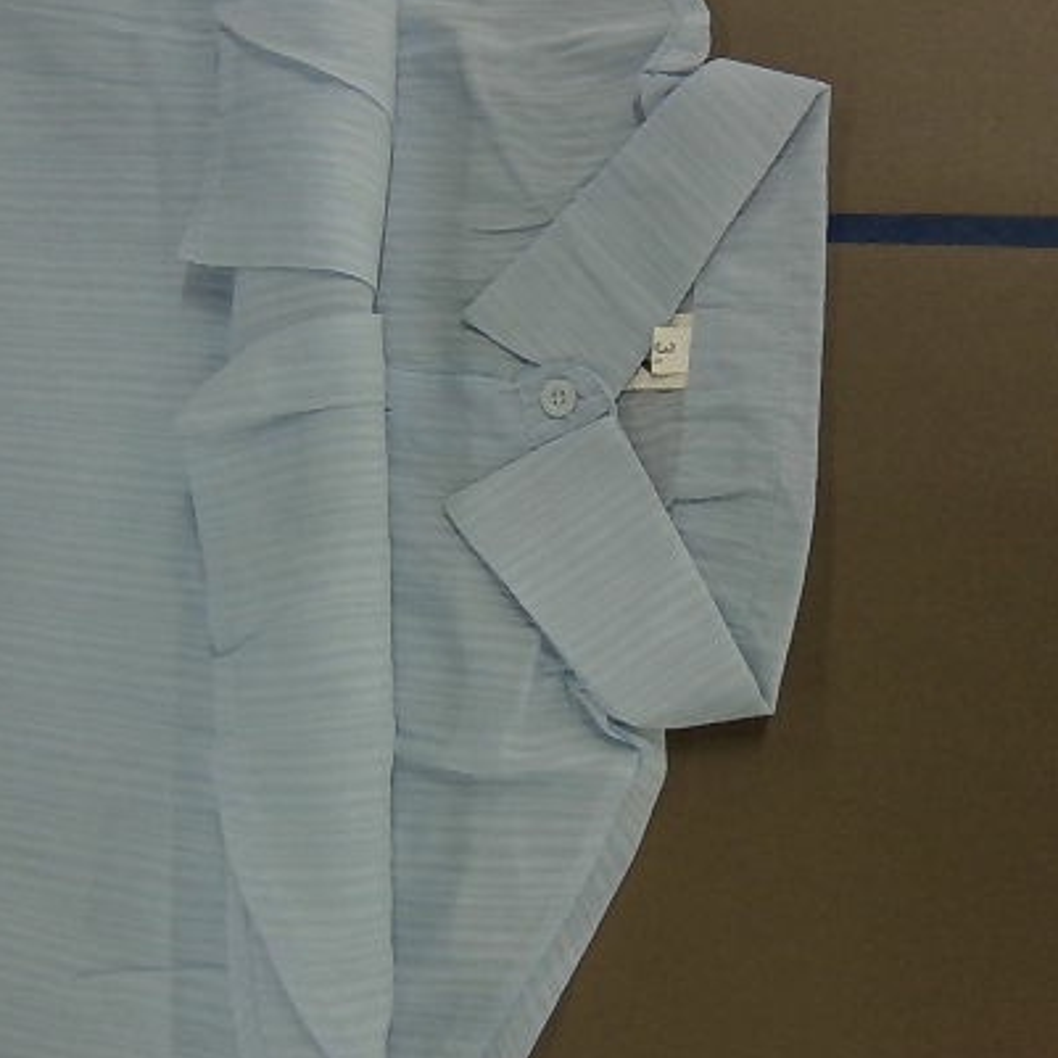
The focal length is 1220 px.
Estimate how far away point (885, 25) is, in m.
0.393
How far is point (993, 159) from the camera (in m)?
0.377
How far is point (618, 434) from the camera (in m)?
0.394
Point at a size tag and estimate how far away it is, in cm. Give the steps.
Location: (668, 357)
Opposite edges: (656, 387), (667, 322)
Apparent span = sqrt((667 - 656)**2 + (387 - 322)**2) = 66 px
Actual span ~ 2.2 cm
Depth = focal length * actual span / apparent span = 1220 * 2.2 / 66 = 40.7 cm
